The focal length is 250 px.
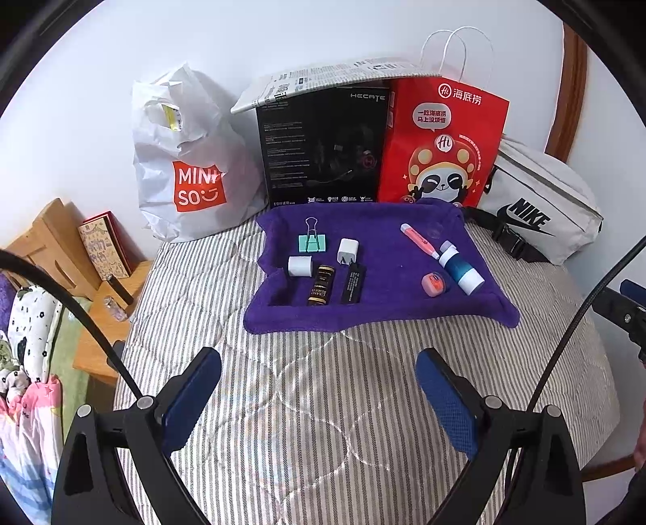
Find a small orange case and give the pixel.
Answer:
(434, 283)

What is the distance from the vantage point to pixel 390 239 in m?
0.404

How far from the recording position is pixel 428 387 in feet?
0.315

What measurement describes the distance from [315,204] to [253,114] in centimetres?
20.0

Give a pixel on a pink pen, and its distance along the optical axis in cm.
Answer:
[418, 240], 38.8 cm

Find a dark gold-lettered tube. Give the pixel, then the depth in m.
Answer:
(321, 285), 0.335 m

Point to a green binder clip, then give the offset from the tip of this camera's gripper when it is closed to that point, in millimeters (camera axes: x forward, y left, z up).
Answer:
[312,242], offset (252, 10, 93)

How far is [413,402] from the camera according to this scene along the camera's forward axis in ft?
0.807

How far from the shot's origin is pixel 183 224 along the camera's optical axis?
376 mm

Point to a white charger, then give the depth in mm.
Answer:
(348,250), 354 mm

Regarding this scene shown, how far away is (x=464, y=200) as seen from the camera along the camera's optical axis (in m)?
0.436

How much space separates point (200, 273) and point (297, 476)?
0.328m

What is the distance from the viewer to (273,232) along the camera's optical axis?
37.4 centimetres

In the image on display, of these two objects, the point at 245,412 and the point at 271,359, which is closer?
the point at 245,412

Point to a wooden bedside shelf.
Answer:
[98, 342]

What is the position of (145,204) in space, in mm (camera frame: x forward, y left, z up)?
(354, 314, 137)

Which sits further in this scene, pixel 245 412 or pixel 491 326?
pixel 491 326

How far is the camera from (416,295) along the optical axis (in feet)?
1.094

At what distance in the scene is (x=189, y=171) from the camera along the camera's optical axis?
0.309 meters

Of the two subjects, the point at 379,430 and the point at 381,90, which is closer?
the point at 379,430

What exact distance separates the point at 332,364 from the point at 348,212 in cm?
25.6

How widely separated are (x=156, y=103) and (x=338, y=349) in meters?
0.376

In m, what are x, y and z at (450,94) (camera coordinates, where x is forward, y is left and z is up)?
(0.273, -0.212, 0.300)
